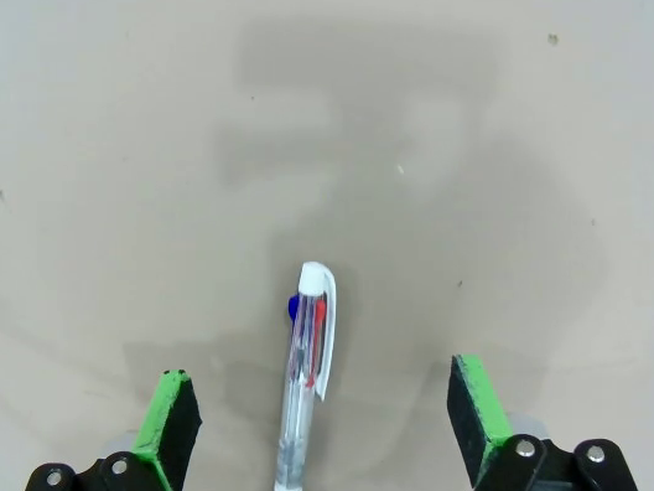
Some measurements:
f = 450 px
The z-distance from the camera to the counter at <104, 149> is 12.7 cm.
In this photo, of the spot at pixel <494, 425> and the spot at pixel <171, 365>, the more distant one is the spot at pixel <171, 365>.
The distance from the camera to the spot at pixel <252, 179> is 12.9 cm.
